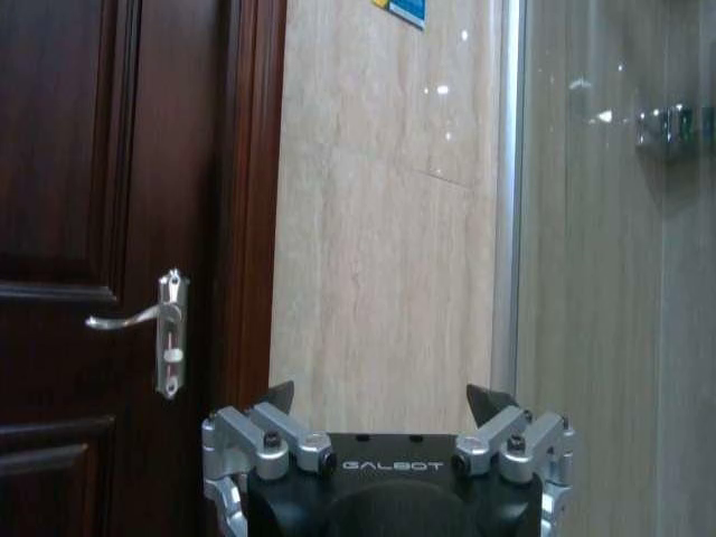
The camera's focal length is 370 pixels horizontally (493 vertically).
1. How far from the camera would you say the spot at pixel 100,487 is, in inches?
19.5
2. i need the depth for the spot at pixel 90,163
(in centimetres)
49.6
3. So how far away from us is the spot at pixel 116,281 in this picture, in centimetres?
50.9
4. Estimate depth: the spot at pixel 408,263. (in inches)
25.8
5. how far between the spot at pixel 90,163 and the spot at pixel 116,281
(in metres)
0.126
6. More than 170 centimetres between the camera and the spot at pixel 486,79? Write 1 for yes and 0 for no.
0
